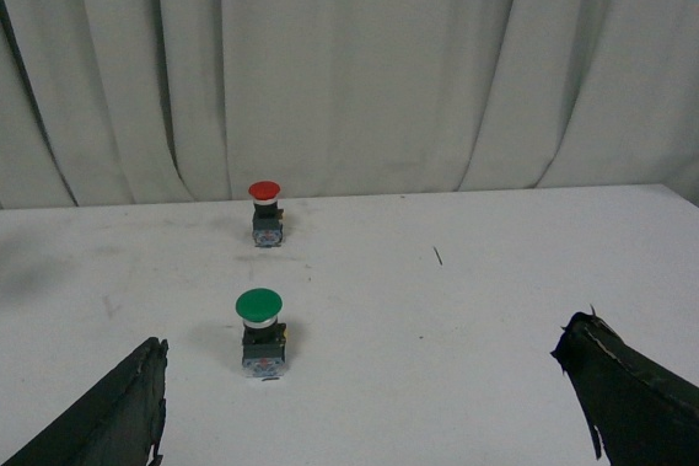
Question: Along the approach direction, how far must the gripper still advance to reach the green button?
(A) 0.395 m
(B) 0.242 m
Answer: B

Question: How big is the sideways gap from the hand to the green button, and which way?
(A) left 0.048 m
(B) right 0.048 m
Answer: A

